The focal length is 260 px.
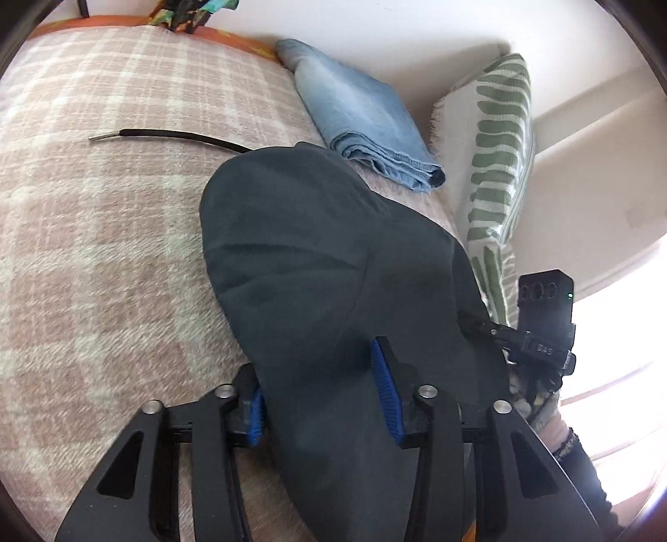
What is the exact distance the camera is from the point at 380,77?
34.7 centimetres

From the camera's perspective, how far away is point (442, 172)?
0.349 meters

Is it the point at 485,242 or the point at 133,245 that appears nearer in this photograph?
the point at 133,245

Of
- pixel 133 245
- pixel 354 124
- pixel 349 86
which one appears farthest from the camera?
pixel 349 86

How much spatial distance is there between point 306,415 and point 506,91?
669 mm

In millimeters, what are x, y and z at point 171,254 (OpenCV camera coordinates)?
(-72, -11, 102)

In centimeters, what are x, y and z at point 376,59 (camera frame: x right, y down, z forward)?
(7.8, -36.1, 30.4)

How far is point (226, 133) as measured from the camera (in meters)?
0.150

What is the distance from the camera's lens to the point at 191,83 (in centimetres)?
14.3

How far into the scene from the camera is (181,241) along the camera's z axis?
10.7cm

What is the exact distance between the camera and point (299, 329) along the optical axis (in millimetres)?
111

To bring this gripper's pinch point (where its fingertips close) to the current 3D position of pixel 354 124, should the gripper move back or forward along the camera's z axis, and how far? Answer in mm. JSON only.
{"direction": "forward", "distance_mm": 95}

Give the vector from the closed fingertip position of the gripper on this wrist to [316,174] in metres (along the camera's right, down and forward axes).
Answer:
(-0.007, -0.095, 0.010)

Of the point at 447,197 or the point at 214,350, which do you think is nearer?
the point at 214,350

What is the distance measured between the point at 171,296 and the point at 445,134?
1.973 feet

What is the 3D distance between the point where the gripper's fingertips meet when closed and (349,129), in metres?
0.197

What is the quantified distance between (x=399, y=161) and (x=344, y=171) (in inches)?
6.66

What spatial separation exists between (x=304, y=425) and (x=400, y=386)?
4.7 centimetres

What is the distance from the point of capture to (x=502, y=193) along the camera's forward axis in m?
0.438

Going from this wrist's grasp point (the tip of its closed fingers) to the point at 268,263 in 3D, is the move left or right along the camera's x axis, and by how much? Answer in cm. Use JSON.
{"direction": "left", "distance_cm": 2.7}

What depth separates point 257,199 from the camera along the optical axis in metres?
0.116

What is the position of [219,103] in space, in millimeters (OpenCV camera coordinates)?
(-87, -139, 155)

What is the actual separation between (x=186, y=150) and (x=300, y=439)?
0.546ft

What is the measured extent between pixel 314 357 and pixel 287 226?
0.061m

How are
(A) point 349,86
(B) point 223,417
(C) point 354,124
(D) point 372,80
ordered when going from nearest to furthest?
1. (B) point 223,417
2. (C) point 354,124
3. (A) point 349,86
4. (D) point 372,80

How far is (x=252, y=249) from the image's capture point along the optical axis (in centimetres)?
10.9
